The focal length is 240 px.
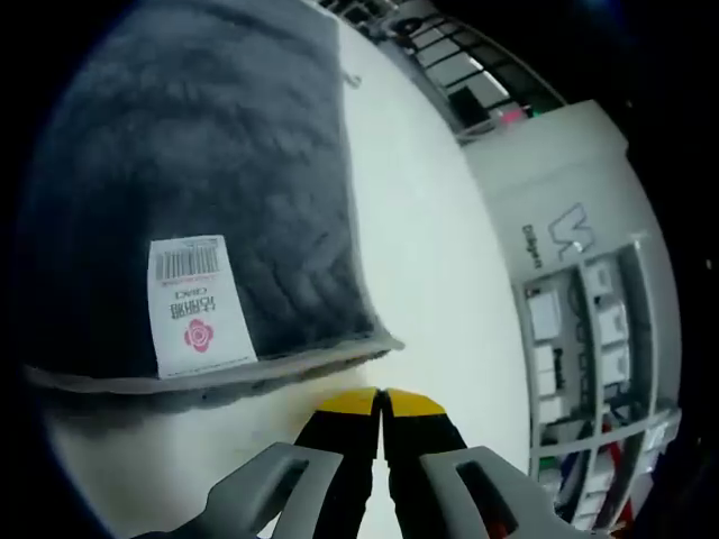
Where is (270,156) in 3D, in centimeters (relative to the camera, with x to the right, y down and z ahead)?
(-5.5, -6.5, 10.5)

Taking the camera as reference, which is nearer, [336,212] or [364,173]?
[336,212]

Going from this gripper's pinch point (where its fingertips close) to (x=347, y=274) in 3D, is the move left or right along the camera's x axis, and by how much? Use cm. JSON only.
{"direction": "left", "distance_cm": 2.6}

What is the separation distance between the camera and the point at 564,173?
1.876 meters

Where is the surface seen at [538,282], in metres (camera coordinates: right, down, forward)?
(1.551, 0.021, 1.866)

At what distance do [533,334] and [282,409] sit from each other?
7.794 feet

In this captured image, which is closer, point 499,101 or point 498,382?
point 498,382

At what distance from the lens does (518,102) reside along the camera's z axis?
9.159ft

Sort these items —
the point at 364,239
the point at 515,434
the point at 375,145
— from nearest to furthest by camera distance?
the point at 364,239
the point at 375,145
the point at 515,434

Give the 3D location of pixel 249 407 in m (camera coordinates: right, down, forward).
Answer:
(-0.046, 0.047, 0.070)

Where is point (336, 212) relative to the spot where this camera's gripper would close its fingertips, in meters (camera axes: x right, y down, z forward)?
(-0.033, -0.095, 0.007)

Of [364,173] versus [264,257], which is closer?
[264,257]

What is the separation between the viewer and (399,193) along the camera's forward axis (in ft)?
0.714

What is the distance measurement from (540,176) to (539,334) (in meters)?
1.765

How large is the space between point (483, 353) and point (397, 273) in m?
0.202

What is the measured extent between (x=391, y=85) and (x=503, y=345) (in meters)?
0.594

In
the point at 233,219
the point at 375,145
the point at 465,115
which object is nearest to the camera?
the point at 233,219

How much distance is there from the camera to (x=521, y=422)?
463mm

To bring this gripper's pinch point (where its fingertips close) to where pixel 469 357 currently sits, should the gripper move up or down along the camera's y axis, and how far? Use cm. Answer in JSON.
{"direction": "down", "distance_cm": 3.0}

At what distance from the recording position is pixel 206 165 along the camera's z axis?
7.6 cm

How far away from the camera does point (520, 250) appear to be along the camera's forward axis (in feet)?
7.473

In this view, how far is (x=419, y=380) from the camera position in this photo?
156 mm

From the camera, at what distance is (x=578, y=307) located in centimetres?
171.9

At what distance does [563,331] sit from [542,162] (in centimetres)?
192.1

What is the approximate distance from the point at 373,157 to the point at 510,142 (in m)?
3.088

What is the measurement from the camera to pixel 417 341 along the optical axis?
0.166m

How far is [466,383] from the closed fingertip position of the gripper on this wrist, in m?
0.136
